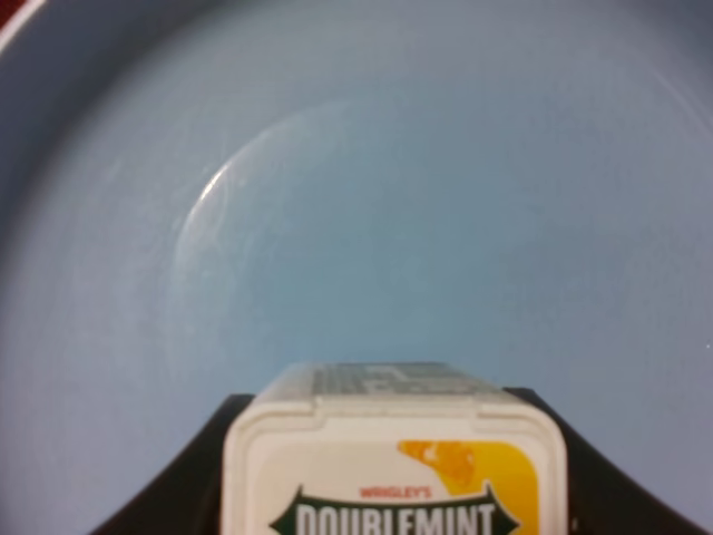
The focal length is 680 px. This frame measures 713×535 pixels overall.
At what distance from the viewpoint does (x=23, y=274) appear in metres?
0.156

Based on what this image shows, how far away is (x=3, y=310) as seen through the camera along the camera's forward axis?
15.3 cm

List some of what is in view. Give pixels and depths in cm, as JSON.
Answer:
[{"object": "carton", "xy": [397, 457], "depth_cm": 8.7}, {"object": "blue plate floor", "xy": [390, 188], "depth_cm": 17.3}]

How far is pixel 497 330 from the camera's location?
0.170 m

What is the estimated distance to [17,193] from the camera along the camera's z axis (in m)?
0.153

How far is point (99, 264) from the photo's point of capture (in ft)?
0.534

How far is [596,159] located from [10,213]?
14.2 cm

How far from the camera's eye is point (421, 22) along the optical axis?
0.577 ft

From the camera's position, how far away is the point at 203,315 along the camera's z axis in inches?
6.56

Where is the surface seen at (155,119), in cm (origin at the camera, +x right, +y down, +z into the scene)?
(-5.0, -3.6, 16.7)

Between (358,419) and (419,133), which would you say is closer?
(358,419)

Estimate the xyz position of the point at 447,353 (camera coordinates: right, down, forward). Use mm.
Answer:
(22, 21, 169)

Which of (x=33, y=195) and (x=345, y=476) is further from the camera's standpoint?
(x=33, y=195)

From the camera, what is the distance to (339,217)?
17.2cm

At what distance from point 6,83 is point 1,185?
22 millimetres

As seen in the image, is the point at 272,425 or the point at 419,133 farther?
the point at 419,133

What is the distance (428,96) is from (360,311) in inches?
2.30

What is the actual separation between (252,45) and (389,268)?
2.58 inches
